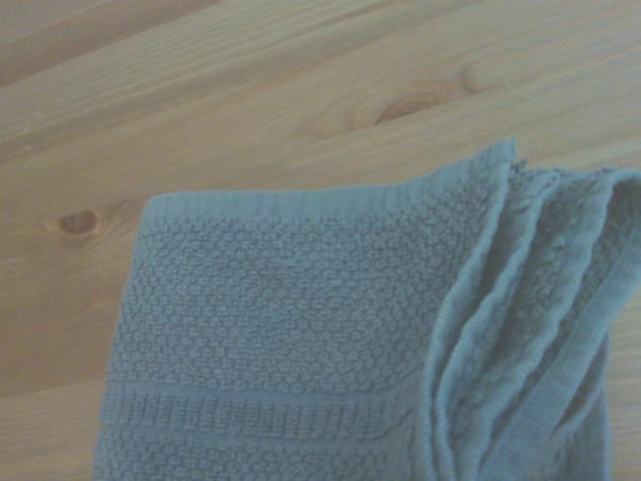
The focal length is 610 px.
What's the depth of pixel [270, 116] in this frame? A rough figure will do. 30cm
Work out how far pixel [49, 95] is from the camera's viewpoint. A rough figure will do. 36cm
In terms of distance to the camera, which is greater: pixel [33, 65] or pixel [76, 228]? Pixel [33, 65]
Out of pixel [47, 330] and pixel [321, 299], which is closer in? Pixel [321, 299]
